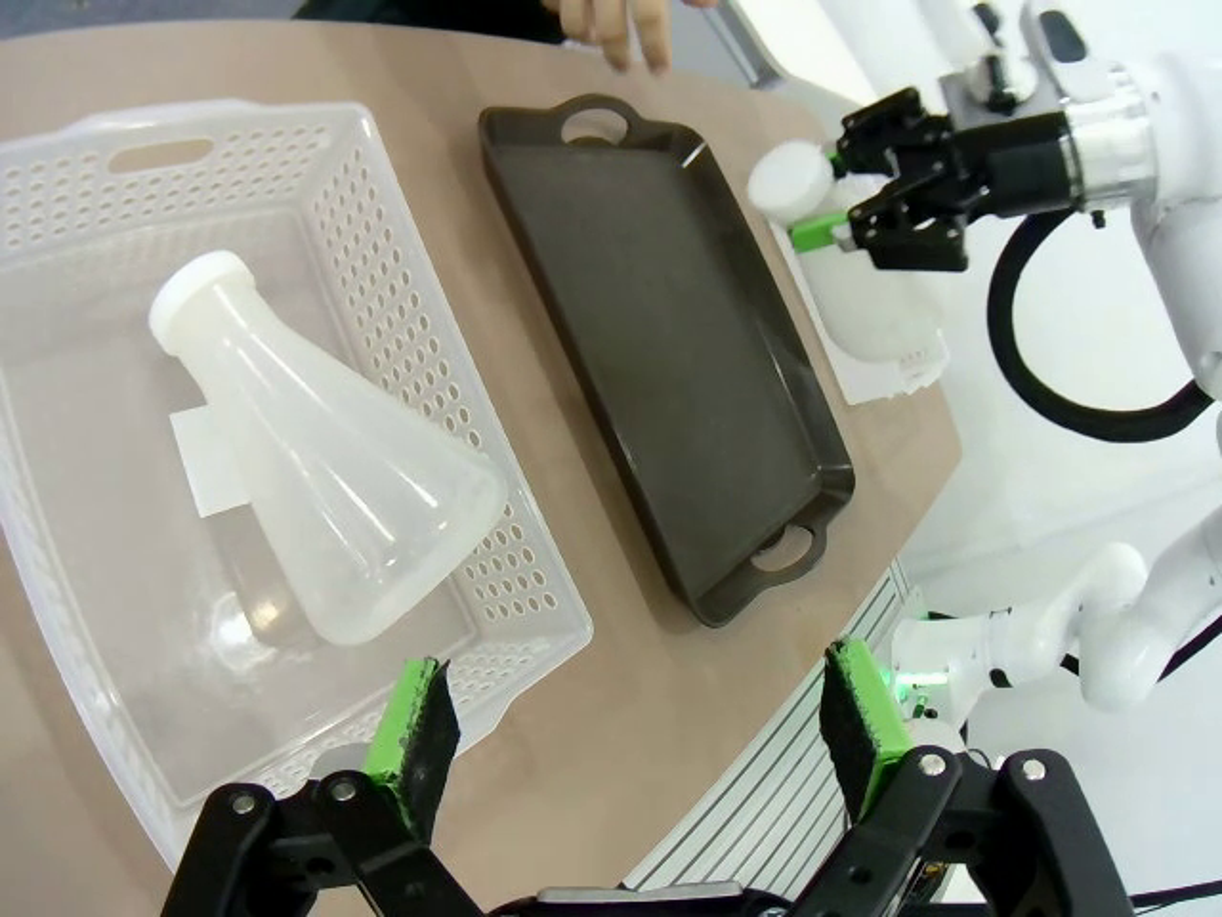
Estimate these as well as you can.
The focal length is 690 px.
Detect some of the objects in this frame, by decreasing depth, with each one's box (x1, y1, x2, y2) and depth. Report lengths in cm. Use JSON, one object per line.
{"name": "dark brown tray", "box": [479, 96, 853, 627], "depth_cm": 54.5}
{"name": "white plastic basket", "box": [0, 101, 592, 865], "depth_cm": 24.3}

